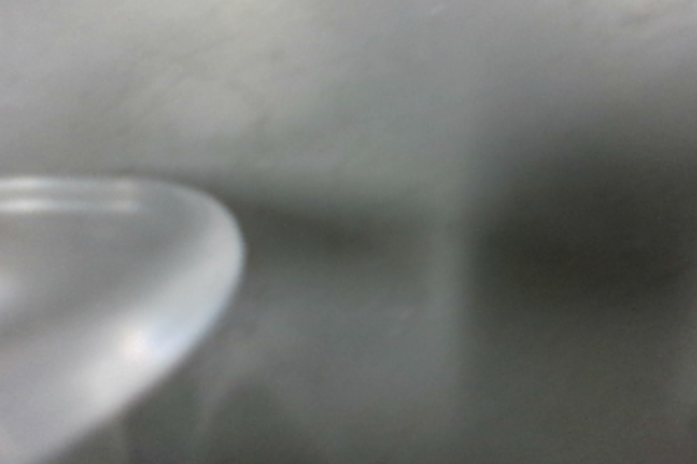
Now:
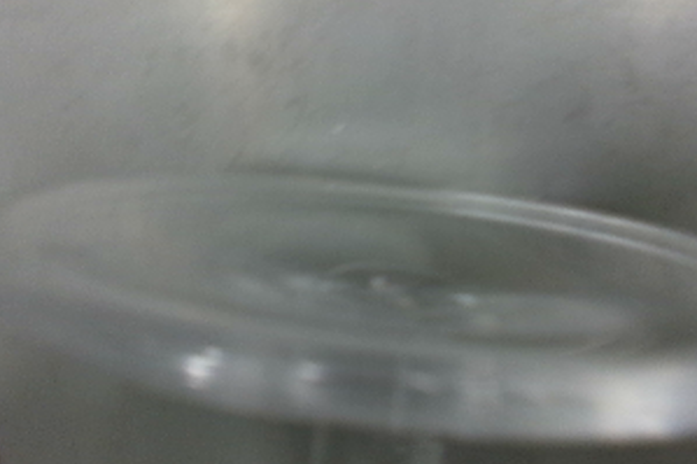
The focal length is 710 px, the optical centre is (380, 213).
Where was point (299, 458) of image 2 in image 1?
out of view
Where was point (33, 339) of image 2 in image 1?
out of view
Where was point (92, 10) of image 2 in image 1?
out of view
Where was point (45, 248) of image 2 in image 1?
out of view
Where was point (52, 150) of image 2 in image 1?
out of view
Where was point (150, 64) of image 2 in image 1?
out of view
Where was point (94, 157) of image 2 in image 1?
out of view
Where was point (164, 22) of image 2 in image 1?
out of view
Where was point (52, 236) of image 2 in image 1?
out of view
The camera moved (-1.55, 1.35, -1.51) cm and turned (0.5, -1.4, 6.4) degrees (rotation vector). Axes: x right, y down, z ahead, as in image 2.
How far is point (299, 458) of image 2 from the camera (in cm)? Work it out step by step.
In image 1: out of view, so can't triangulate
Depth by eye ~ 8.8 cm
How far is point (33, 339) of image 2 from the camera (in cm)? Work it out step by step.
In image 1: out of view, so can't triangulate
Depth by eye ~ 8.8 cm
